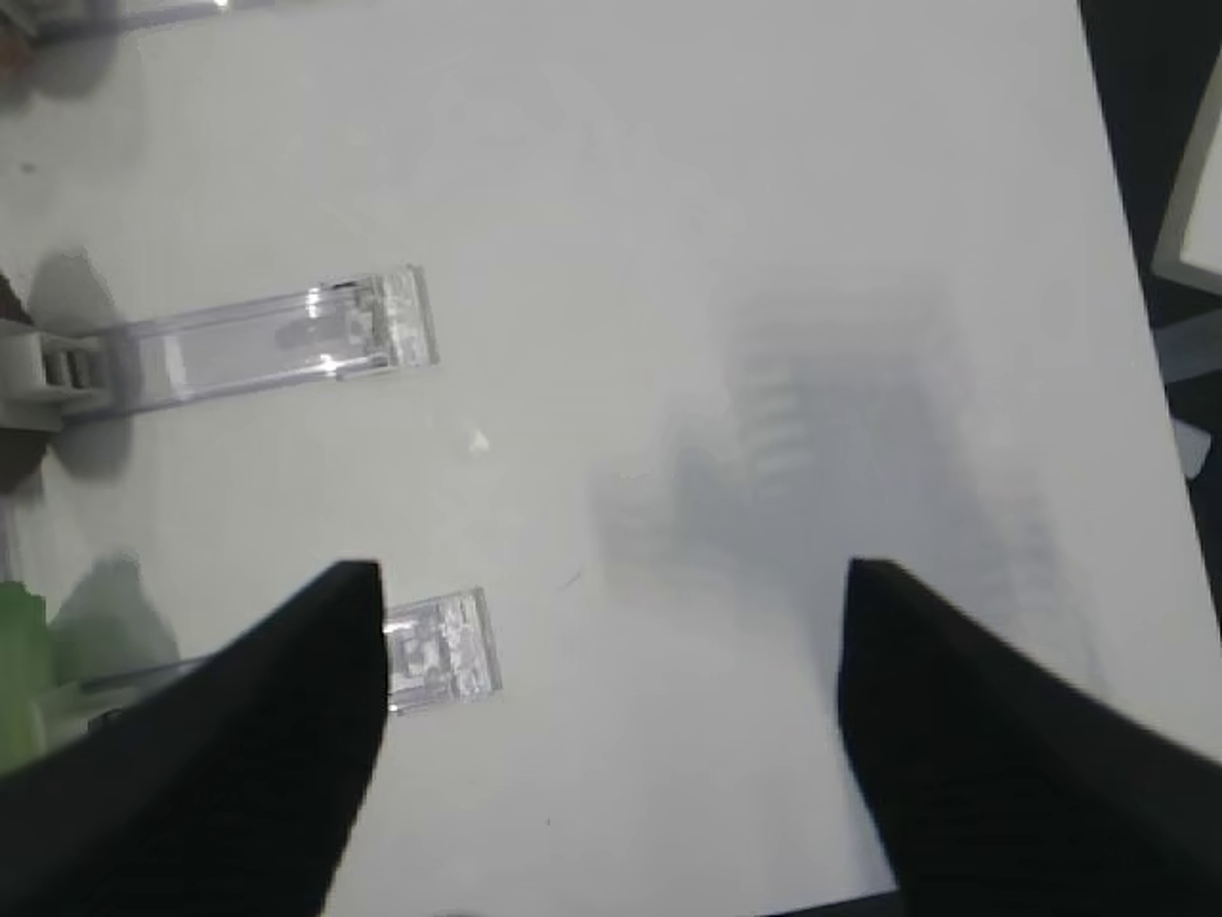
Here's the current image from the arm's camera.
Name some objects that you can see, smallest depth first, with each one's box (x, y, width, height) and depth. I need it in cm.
- green object: [0, 583, 53, 191]; 29.9 cm
- clear plastic strip: [384, 588, 118, 126]; 34.5 cm
- clear plastic strip: [0, 497, 19, 86]; 34.6 cm
- clear plastic strip: [63, 267, 374, 155]; 35.2 cm

